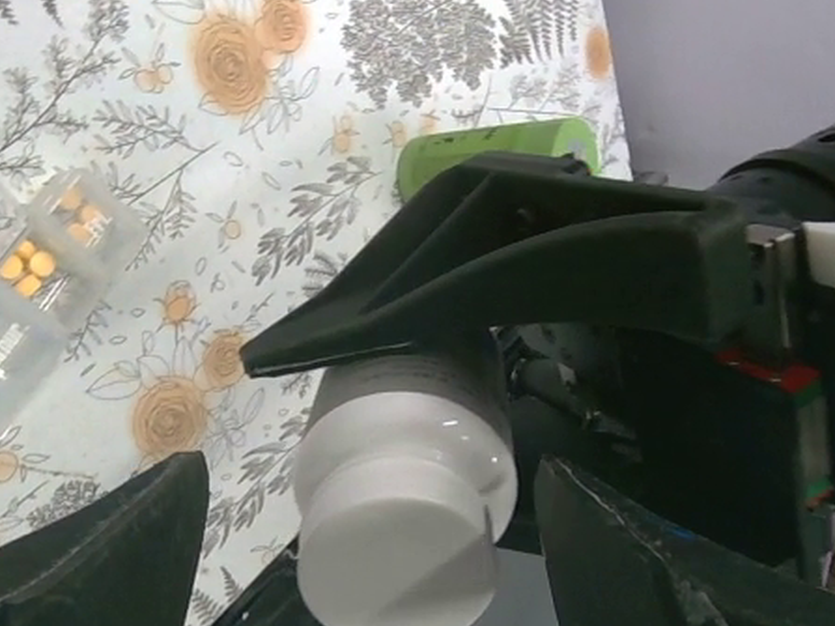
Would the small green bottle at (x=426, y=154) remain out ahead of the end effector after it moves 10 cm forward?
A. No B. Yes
B
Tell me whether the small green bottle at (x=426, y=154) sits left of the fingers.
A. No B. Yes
A
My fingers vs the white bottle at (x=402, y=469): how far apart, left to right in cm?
0.6 cm to the right.
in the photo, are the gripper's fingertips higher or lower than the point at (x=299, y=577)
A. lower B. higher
B
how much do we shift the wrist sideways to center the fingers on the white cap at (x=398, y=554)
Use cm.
0.5 cm to the right.
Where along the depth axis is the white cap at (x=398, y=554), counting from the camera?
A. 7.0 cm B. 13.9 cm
B
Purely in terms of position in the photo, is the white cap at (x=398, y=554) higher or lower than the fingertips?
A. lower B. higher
A
